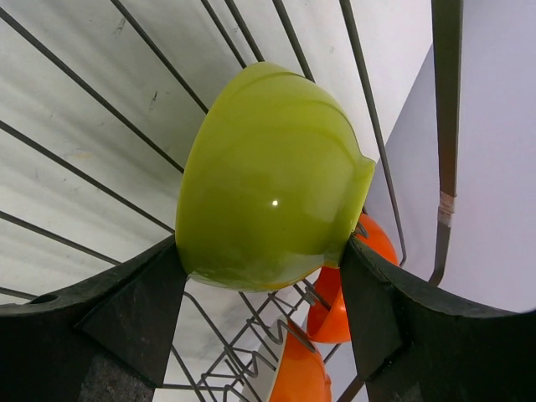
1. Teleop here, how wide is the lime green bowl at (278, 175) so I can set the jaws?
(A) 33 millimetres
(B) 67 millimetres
B
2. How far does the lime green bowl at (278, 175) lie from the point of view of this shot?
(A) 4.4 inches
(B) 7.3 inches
A
